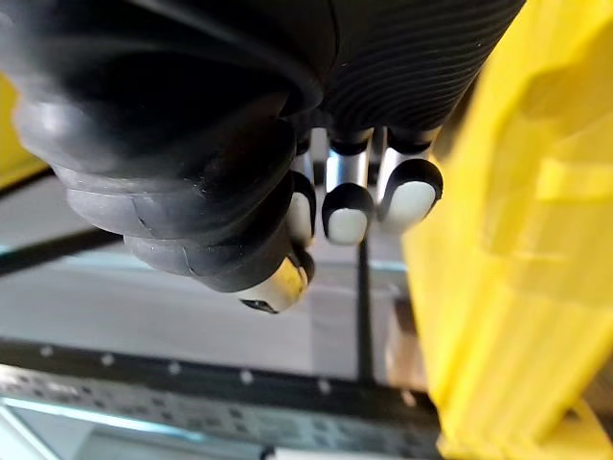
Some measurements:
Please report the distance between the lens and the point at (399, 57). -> Around 6.6 centimetres.
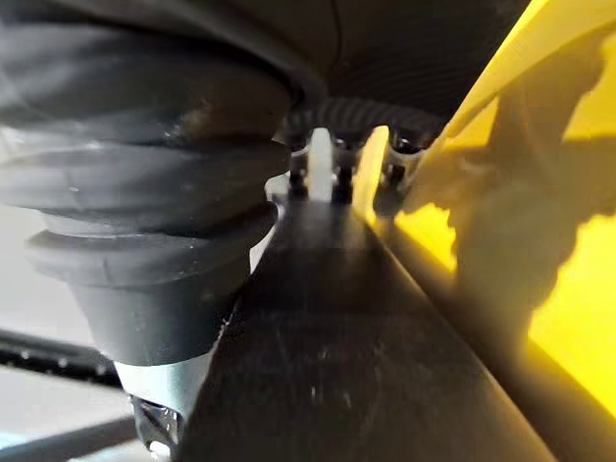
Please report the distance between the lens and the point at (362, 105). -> Around 8.4 centimetres.
